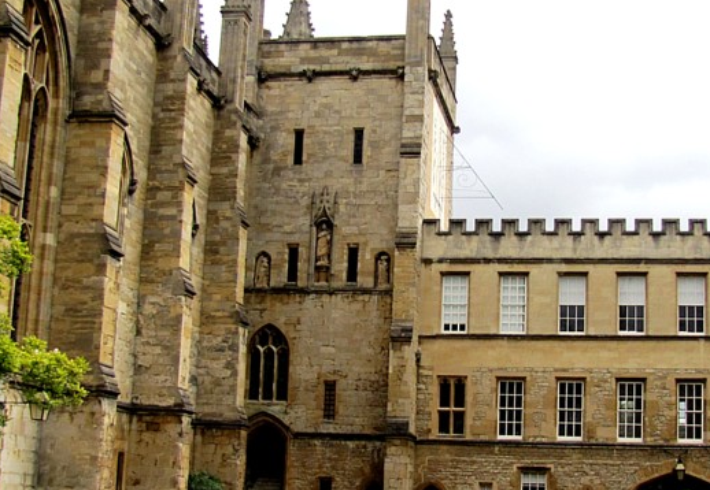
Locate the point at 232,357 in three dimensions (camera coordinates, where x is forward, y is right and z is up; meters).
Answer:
(38.30, -3.89, -3.59)

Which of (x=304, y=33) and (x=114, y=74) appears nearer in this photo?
(x=114, y=74)

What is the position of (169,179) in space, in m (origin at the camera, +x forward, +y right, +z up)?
(34.81, -5.30, 1.85)

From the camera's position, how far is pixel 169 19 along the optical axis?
1403 inches

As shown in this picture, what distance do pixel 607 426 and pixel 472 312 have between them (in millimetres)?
5900

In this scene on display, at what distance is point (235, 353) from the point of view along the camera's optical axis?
38335mm

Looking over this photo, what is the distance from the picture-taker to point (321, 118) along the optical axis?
43476 millimetres

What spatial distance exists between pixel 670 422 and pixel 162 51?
780 inches

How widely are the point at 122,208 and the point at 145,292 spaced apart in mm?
2665

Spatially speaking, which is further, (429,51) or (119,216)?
(429,51)

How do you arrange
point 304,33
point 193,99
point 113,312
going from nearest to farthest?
point 113,312 → point 193,99 → point 304,33

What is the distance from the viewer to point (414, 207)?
4133 centimetres

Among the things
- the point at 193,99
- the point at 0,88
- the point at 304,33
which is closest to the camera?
the point at 0,88

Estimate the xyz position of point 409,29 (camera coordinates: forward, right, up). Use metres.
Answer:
(42.93, 1.92, 7.61)

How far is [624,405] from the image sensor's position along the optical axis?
39309 millimetres

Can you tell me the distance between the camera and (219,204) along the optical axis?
39.5 metres

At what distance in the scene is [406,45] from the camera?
43.2 m

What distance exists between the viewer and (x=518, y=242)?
4130cm

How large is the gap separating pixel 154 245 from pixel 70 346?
6.66 meters

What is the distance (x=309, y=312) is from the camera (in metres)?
41.9

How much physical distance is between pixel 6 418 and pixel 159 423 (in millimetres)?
14026

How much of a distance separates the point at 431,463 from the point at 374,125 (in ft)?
39.9

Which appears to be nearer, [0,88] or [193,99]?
[0,88]
